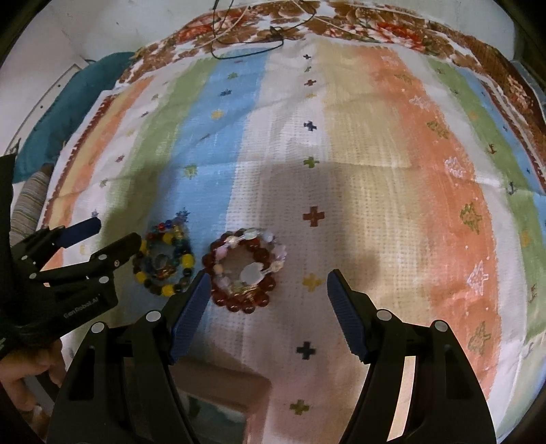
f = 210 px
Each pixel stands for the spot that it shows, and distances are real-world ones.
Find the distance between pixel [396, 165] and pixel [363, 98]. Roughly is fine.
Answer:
13 centimeters
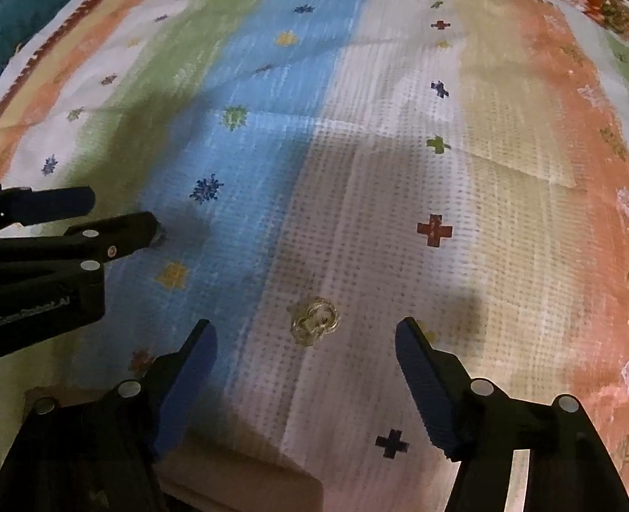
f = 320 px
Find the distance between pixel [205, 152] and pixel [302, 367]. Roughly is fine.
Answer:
15 centimeters
